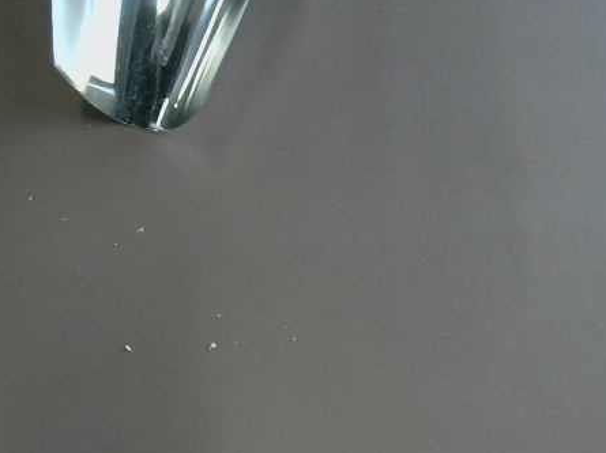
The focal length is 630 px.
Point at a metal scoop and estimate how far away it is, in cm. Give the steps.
Pixel: (150, 41)
Edge pixels: (52, 51), (226, 51)
Apparent size = 226 − 52 = 174 px
Actual size ≈ 7.5 cm
Depth = focal length × actual size ÷ apparent size = 630 × 7.5 ÷ 174 = 27.2 cm
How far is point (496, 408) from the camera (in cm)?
29.2
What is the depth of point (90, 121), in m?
0.295
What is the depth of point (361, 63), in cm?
29.1
